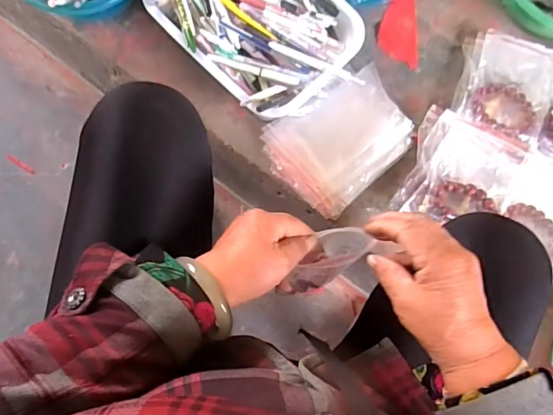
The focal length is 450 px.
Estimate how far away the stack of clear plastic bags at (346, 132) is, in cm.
66.0
